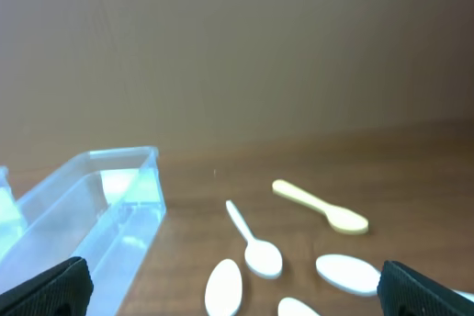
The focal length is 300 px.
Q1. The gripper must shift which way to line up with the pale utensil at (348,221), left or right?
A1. Right

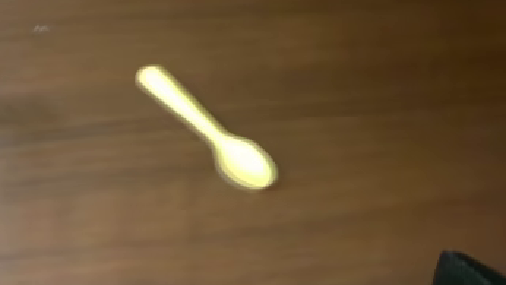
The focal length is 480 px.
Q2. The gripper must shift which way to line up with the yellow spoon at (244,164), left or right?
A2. Right

